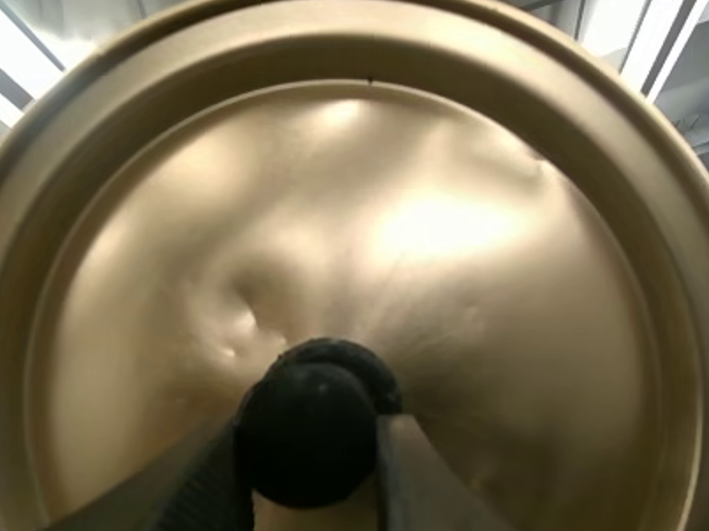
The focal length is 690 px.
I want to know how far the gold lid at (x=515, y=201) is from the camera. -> ~6.2 in.
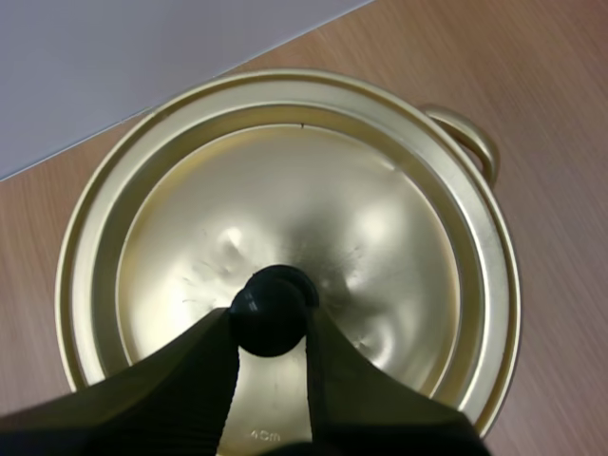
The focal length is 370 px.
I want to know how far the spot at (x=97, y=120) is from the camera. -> ~10.5 in.
